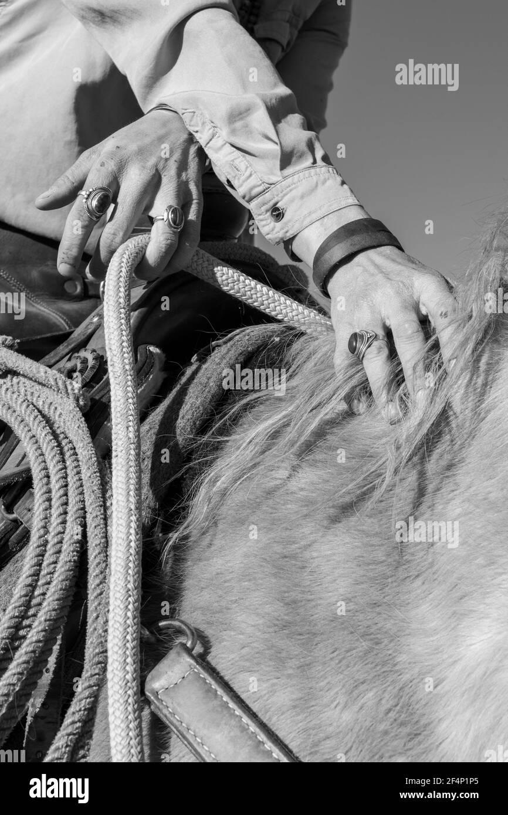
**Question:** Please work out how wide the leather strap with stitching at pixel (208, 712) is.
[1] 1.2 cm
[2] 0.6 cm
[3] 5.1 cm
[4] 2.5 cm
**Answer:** 3

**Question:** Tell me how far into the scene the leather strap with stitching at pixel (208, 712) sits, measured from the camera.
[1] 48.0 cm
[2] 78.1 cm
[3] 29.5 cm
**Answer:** 2

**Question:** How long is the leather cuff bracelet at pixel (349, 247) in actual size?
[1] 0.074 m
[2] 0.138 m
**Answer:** 1

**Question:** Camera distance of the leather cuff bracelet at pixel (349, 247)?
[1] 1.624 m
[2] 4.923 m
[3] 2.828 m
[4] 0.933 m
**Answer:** 4

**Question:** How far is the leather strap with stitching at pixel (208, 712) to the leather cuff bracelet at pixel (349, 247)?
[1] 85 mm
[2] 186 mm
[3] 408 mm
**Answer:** 3

